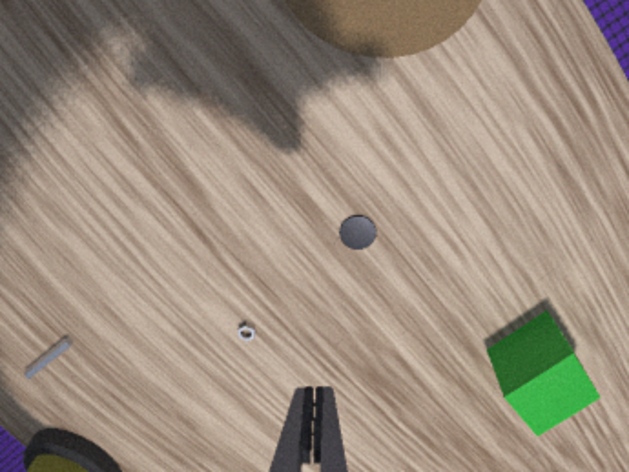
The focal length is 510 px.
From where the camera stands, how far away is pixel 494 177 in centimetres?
25.0

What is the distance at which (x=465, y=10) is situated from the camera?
21.4 centimetres

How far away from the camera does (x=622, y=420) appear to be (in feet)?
1.038

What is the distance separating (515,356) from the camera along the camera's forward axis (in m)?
0.271

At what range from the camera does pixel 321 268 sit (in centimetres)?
27.8

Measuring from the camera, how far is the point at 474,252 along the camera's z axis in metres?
0.268

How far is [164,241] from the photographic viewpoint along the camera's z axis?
277 millimetres

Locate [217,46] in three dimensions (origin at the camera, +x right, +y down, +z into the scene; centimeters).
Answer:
(-4.8, -9.2, 23.3)

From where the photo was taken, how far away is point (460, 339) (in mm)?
292

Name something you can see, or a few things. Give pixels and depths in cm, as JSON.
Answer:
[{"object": "coin", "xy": [358, 232], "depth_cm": 26.5}, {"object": "block", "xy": [542, 374], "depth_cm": 24.6}, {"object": "nut", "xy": [247, 327], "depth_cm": 29.0}]
